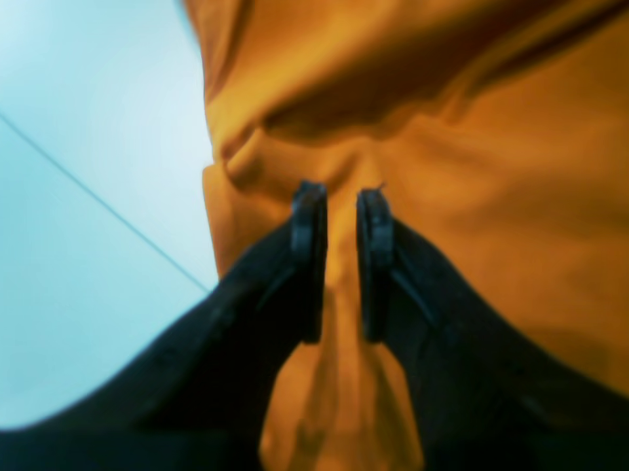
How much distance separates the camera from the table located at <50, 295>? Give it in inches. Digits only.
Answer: 8.3
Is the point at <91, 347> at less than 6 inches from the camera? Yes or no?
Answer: no
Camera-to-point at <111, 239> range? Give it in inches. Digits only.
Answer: 7.9
